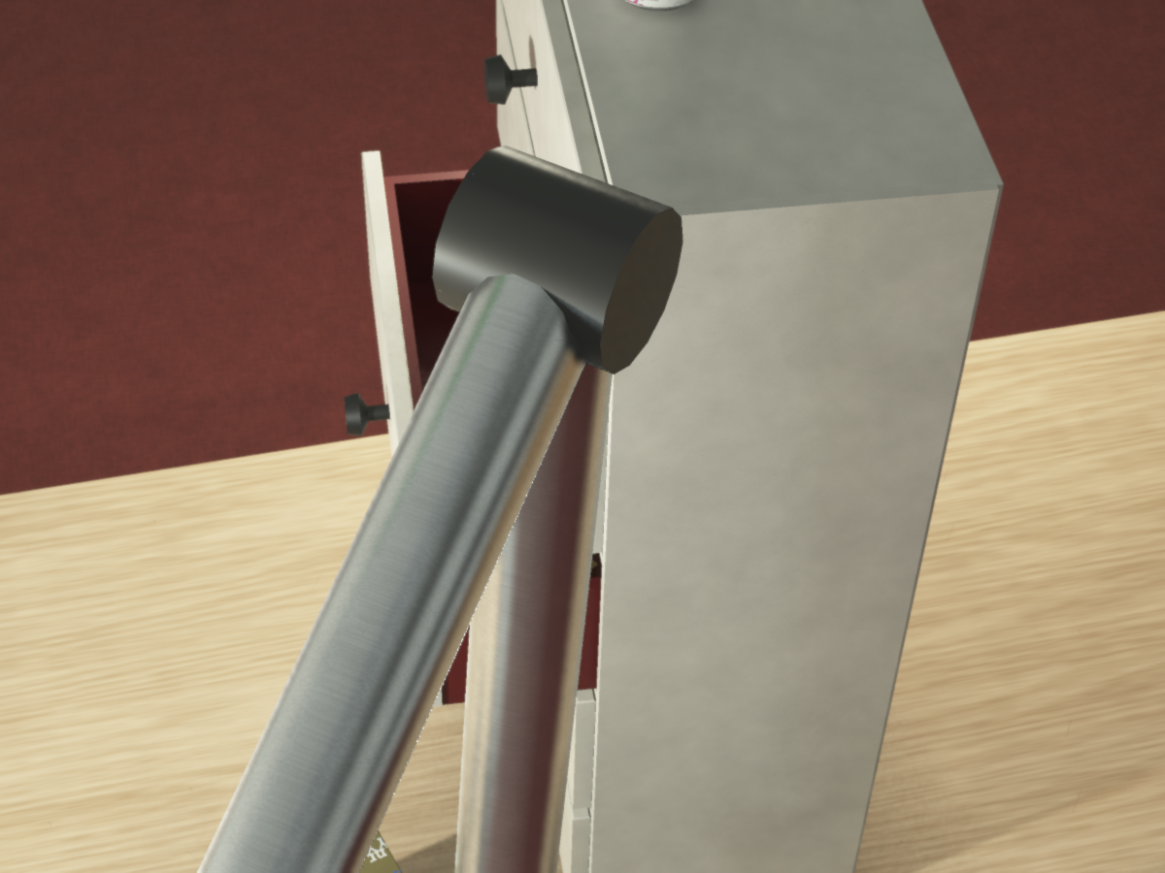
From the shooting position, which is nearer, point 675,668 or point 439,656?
point 439,656

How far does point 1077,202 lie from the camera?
10.349 ft

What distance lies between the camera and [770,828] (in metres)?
1.379

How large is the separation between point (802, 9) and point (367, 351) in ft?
6.097

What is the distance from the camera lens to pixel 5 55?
3.347m

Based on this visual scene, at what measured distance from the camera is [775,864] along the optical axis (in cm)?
141.3

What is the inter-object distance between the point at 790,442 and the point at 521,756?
0.228 metres

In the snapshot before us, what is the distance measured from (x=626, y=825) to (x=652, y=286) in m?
0.597

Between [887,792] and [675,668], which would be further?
[887,792]

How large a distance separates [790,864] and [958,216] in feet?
1.876

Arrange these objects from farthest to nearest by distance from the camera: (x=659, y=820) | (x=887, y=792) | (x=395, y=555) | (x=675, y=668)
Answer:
(x=887, y=792) > (x=659, y=820) > (x=675, y=668) > (x=395, y=555)

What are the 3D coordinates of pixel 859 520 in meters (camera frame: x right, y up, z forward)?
(0.153, -0.046, 1.160)

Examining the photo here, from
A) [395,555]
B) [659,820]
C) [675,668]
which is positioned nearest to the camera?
[395,555]

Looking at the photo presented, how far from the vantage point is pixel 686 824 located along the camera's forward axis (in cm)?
136.0

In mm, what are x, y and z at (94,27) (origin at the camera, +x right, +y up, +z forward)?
(-791, 664, 3403)

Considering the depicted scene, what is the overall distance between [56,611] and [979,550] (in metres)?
0.729

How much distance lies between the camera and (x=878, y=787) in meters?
1.528

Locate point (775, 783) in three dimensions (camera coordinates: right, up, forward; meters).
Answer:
(0.123, -0.222, 1.340)

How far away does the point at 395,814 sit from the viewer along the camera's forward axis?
1.504m

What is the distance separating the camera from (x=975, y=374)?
1.824 metres

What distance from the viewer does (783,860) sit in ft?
4.631

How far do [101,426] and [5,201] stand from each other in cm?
50.3
